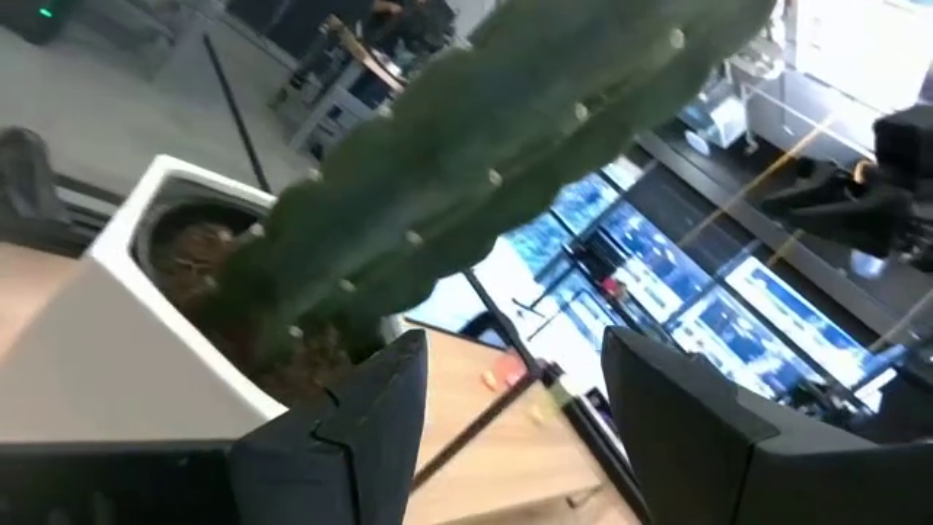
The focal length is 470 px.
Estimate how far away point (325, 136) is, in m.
3.573
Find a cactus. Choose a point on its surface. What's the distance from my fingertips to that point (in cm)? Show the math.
Where the fingertips would meet: at (515, 349), depth ≈ 11.0 cm
Cactus: at (522, 110), depth ≈ 13.6 cm
Ahead = object depth − fingertip depth = 13.6 − 11.0 = 2.6 cm
Right of the fingertips ≈ 0.5 cm
Down from the fingertips ≈ -6.4 cm
Distance = √(ahead² + right² + down²) = √(2.6² + 0.5² + (-6.4)²) = 6.9 cm
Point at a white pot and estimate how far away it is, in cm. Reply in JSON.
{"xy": [114, 374], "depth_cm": 12.9}
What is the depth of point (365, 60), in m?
3.126
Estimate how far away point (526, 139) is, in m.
0.137
